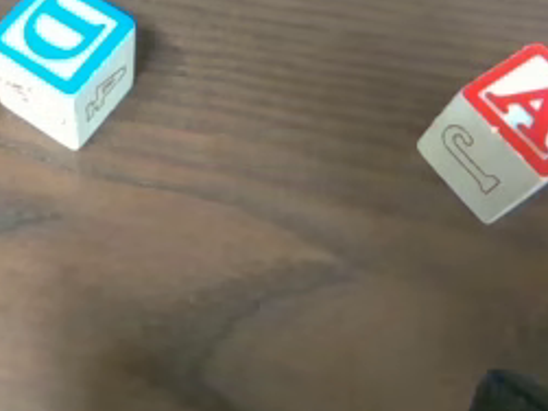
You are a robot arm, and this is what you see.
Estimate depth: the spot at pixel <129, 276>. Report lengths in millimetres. about 182 millimetres
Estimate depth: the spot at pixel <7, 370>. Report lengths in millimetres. about 166 millimetres
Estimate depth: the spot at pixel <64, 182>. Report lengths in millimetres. about 188 millimetres
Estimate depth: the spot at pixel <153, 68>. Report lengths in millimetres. about 207 millimetres
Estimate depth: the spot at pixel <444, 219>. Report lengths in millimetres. about 206 millimetres
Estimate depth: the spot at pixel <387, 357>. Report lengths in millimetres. about 187 millimetres
